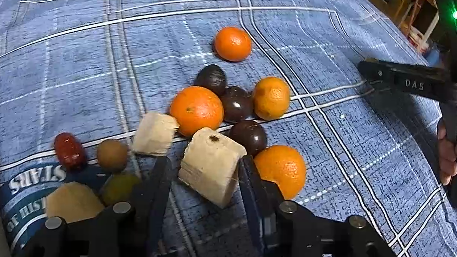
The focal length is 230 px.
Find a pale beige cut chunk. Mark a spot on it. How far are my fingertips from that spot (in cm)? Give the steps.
Where the fingertips would meet: at (205, 162), depth: about 13.1 cm
Pale beige cut chunk: at (211, 166), depth: about 11.6 cm
Forward = object depth - fingertip depth = 11.6 - 13.1 = -1.5 cm
Right of the fingertips: about 0.3 cm
Down from the fingertips: about -0.1 cm
Total distance = sqrt(forward^2 + right^2 + down^2) = sqrt((-1.5)^2 + 0.3^2 + (-0.1)^2) = 1.5 cm
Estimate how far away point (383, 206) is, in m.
0.133
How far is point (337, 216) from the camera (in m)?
0.131
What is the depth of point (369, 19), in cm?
35.3
